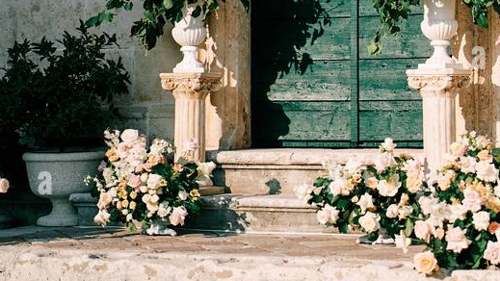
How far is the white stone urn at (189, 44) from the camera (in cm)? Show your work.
Edges: (189, 7), (189, 74)
Actual span: about 37.7 cm
Span in the image = 74 - 7 = 67 px
Focal length: about 1490 px
Depth = focal length * actual span / span in the image = 1490 * 37.7 / 67 = 838.4 cm
